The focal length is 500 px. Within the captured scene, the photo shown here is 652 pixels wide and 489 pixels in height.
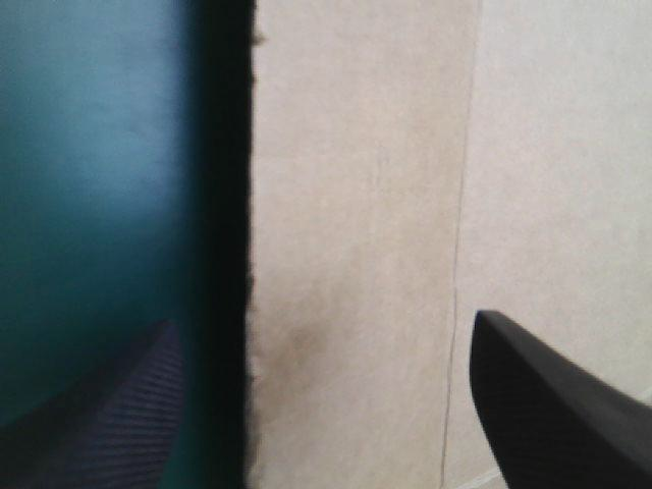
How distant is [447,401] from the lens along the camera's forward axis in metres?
0.205

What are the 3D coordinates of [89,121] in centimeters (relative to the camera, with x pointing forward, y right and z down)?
(12.4, -5.7, -2.4)

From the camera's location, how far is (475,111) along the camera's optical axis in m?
0.185

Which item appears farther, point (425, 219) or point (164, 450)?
point (425, 219)

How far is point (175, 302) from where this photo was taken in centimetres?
14.1

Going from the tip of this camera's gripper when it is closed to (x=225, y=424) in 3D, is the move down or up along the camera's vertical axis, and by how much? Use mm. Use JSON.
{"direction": "down", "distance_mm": 32}

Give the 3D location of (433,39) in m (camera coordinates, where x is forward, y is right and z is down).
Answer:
(0.162, 0.036, -0.058)

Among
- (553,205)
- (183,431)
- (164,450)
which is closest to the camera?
(164,450)

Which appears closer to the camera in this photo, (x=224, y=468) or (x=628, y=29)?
(x=224, y=468)

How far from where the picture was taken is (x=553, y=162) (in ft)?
0.696

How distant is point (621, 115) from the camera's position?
0.752 feet

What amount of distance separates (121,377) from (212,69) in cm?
8.2

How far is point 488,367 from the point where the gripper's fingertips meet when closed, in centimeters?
3.6

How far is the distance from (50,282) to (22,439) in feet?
0.201

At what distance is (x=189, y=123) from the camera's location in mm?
135

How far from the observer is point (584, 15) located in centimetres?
20.5

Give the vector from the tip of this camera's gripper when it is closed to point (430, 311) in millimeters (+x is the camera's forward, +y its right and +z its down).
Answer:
(65, 38, 2)

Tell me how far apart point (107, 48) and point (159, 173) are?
33 mm

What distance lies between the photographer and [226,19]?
0.134 m

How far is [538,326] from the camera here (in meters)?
0.228

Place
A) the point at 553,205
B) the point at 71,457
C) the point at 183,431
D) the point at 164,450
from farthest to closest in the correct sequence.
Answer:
the point at 553,205 → the point at 183,431 → the point at 164,450 → the point at 71,457

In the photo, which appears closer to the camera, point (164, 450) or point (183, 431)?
point (164, 450)

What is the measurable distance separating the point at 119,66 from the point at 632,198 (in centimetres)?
23.4

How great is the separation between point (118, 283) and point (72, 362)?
23 millimetres

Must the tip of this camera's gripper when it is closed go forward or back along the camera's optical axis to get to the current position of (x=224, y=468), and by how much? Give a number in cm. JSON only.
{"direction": "forward", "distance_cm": 4.0}

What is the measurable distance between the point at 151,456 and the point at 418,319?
10.8cm

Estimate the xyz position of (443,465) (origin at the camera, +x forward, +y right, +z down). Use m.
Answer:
(0.210, 0.050, 0.102)
